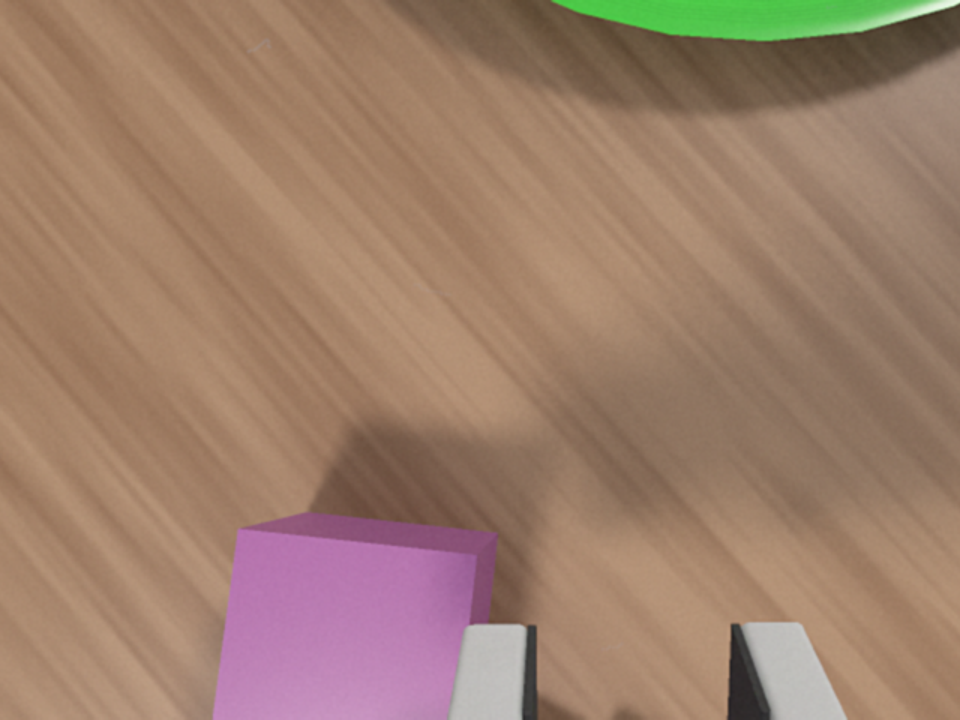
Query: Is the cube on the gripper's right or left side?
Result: Left.
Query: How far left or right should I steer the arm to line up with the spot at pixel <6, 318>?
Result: Left by 5.0 inches.
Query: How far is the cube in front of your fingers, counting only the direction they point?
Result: Approx. 1.0 inches.
